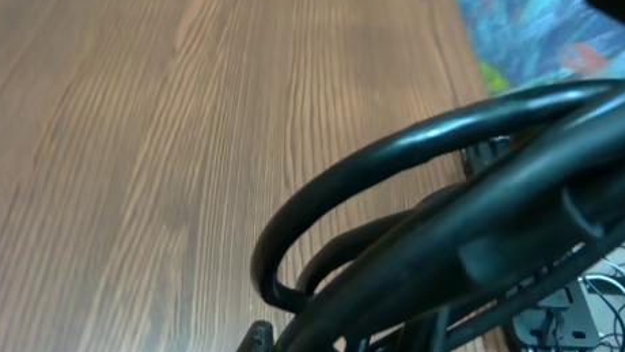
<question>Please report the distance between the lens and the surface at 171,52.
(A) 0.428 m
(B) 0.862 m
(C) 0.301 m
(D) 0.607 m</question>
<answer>D</answer>
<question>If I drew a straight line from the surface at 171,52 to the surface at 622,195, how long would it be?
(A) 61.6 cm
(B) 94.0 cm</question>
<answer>A</answer>
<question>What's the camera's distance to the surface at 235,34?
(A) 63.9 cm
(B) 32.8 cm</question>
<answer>A</answer>
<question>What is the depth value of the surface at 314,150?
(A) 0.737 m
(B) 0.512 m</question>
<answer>B</answer>
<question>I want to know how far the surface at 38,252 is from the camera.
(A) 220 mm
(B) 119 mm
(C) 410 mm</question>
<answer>C</answer>
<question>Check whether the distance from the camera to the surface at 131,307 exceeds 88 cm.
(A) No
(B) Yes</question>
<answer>A</answer>
